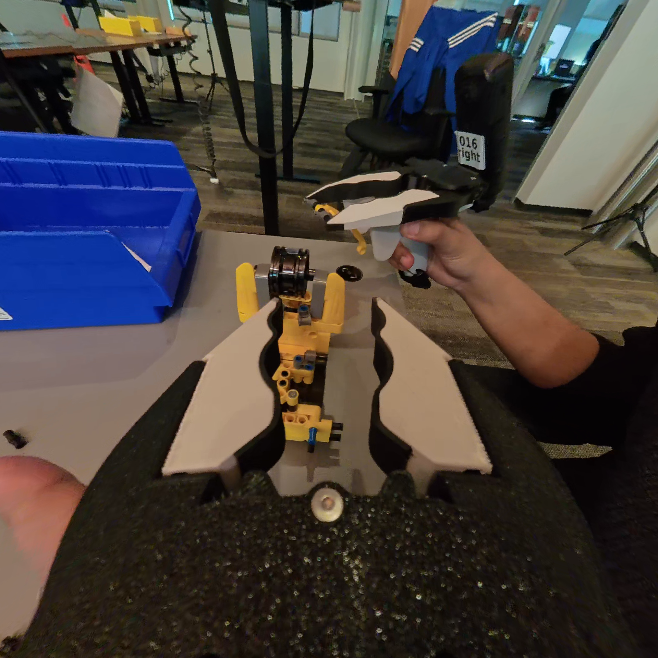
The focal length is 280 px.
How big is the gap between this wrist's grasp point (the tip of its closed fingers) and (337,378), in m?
0.112

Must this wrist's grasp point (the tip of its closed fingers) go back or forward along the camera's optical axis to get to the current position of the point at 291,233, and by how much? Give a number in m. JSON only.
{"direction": "forward", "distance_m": 1.672}

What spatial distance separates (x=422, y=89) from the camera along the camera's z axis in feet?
5.456

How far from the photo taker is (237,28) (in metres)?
4.824

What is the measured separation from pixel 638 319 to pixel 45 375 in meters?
2.373

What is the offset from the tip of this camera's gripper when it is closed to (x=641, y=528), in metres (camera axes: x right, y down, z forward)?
(0.196, 0.140, 0.021)

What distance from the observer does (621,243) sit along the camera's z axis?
209.2 centimetres

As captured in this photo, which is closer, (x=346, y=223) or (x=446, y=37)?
(x=346, y=223)

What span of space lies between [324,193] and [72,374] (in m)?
0.269

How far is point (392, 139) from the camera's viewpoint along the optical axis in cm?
166.6

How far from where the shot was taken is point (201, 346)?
25.7cm

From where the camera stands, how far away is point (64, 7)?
13.184 ft

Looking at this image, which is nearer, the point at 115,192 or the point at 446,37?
the point at 115,192

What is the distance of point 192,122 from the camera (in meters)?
3.302

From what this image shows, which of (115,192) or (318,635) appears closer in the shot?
(318,635)

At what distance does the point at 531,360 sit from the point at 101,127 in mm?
3284

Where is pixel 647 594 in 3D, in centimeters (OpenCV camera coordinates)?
(18.2, 15.1, 15.7)

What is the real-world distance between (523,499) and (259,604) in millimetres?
53

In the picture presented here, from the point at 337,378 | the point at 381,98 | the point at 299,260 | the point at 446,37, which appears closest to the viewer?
the point at 299,260

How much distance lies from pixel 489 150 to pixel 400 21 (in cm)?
246.0

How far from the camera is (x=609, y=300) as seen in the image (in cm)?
165.7

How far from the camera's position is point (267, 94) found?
1.175 m

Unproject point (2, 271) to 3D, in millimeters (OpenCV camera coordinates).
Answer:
(-234, -41, 197)

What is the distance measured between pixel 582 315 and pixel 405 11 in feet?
7.072

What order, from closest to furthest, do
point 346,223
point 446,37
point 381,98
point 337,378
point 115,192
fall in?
point 346,223 < point 337,378 < point 115,192 < point 446,37 < point 381,98

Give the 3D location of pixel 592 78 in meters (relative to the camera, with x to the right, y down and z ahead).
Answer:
(1.770, -1.678, 1.853)

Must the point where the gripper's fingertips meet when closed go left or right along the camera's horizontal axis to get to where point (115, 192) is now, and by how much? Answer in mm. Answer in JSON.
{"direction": "left", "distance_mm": 265}
